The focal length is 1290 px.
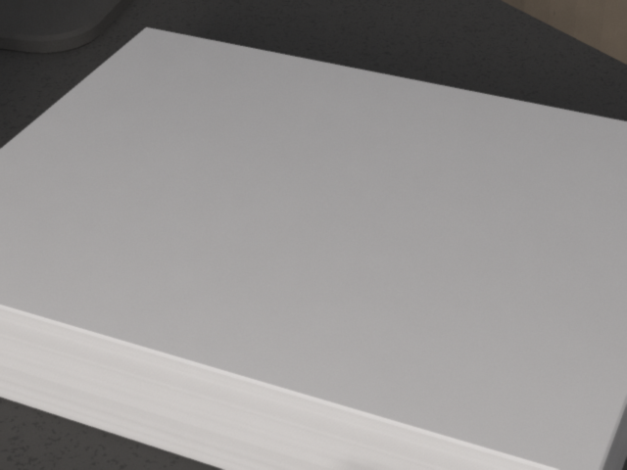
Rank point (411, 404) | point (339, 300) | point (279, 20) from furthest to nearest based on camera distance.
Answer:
1. point (279, 20)
2. point (339, 300)
3. point (411, 404)

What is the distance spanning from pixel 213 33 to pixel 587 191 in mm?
251

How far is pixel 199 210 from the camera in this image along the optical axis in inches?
17.12

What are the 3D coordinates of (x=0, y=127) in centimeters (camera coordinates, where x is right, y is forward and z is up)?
(-13.6, 56.1, 4.7)

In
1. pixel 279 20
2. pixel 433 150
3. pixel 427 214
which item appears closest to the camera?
pixel 427 214

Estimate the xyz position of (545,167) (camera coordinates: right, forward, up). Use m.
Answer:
(0.081, 0.451, 0.023)

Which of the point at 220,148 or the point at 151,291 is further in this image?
the point at 220,148

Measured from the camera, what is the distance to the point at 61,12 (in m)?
0.629

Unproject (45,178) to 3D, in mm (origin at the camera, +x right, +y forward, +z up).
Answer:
(-94, 453, 20)

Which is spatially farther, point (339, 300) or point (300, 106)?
point (300, 106)

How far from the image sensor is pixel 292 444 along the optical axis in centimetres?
37.3

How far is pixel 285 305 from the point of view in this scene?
0.392 meters

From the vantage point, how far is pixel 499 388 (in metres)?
0.361

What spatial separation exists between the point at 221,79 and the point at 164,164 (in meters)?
0.063

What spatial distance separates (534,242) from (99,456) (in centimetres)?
15.3

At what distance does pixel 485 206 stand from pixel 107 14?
27.2 cm

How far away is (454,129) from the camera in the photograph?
473 millimetres

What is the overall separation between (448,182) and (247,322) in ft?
0.325

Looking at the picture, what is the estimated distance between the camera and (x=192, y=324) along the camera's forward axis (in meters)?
0.386

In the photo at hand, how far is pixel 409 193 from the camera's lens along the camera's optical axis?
44.0 centimetres

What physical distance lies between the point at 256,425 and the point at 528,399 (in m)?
0.079

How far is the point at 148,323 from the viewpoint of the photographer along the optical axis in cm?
38.7
